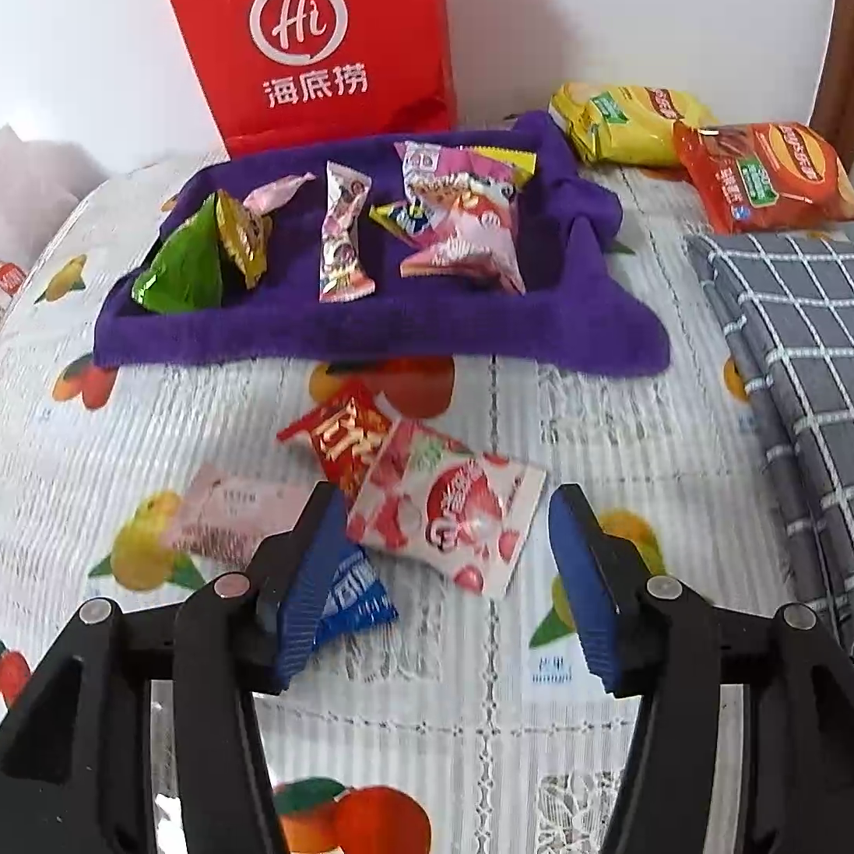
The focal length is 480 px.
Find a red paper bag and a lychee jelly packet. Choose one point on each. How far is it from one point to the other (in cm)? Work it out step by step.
Red paper bag: pixel (311, 1), depth ~ 28.5 cm
Lychee jelly packet: pixel (453, 507), depth ~ 21.0 cm
Gap in the image plane ~ 37.2 cm
Depth gap = 28.5 - 21.0 = 7.5 cm
Total distance = sqrt(gap in the image plane**2 + depth gap**2) = sqrt(37.2**2 + 7.5**2) = 37.9 cm
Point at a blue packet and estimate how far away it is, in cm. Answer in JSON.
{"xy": [358, 602], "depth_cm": 18.7}
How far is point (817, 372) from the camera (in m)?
0.213
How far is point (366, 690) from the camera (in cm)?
17.3
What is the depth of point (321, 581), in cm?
8.9
